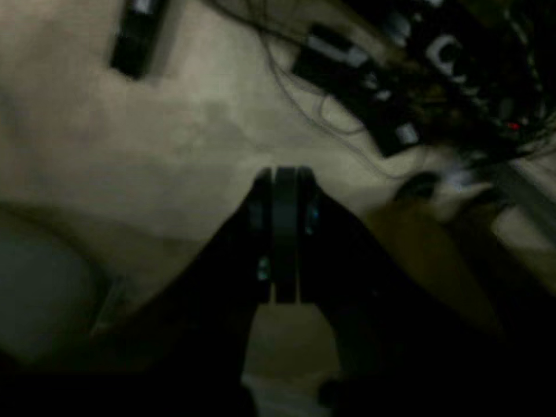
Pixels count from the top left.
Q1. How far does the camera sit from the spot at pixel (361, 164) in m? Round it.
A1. about 0.90 m

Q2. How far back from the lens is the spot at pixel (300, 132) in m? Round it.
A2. about 0.85 m

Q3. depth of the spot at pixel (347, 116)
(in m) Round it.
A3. about 0.82 m

